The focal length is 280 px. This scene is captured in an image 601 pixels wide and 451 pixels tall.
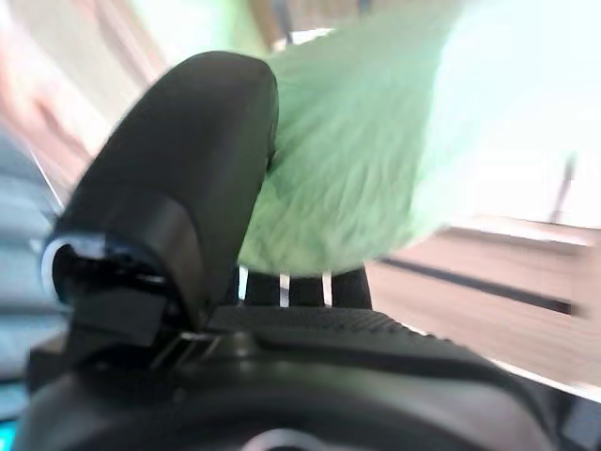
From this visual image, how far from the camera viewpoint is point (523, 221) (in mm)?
276

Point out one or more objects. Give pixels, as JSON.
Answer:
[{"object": "cabbage", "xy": [376, 160]}]

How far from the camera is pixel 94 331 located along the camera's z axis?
50 mm
